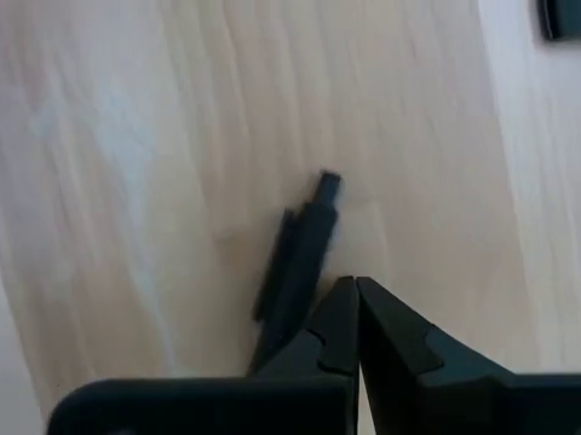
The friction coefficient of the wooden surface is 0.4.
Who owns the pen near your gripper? Can't tell from the photo.
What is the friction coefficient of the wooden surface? The wooden surface's friction coefficient is 0.4.
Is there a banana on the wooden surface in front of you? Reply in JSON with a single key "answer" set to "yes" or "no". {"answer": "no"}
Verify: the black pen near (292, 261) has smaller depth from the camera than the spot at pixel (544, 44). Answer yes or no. yes
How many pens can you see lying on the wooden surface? There is one pen.
